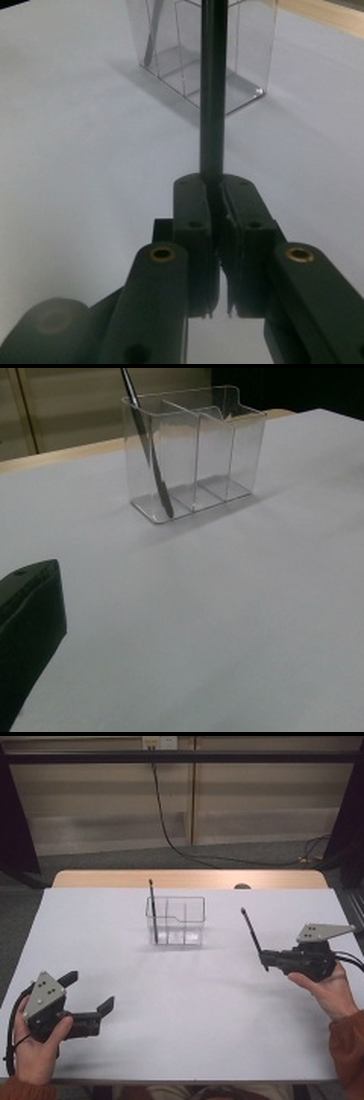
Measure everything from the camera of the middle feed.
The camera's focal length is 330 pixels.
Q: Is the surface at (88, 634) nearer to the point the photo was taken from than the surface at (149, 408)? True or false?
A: True.
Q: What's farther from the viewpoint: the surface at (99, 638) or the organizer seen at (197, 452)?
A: The organizer seen at (197, 452).
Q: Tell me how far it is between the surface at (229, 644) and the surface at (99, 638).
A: Roughly 82 millimetres.
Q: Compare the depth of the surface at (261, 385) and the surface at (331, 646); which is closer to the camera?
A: The surface at (331, 646).
